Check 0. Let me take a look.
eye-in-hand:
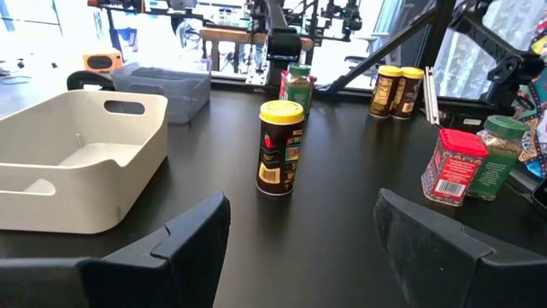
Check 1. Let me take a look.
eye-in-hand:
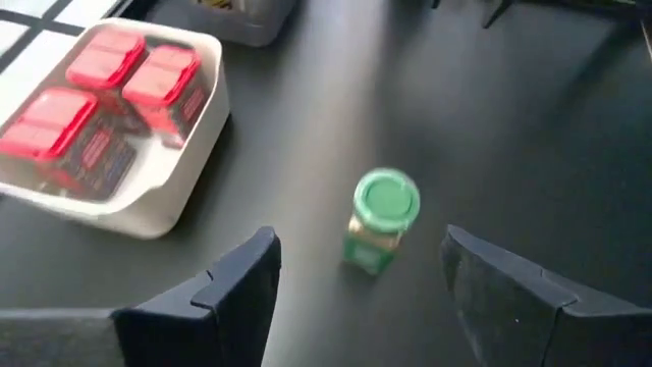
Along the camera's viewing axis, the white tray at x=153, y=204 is 0.268m out.
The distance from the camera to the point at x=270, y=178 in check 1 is 0.341m.
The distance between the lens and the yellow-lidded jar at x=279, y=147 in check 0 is 0.326m.
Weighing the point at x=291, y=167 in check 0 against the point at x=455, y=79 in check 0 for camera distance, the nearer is the point at x=291, y=167 in check 0.
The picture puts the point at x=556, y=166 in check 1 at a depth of 0.362m.
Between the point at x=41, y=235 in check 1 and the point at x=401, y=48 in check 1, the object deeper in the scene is the point at x=401, y=48 in check 1.
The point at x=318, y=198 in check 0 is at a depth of 0.375m.
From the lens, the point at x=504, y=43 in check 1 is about 0.451m away.
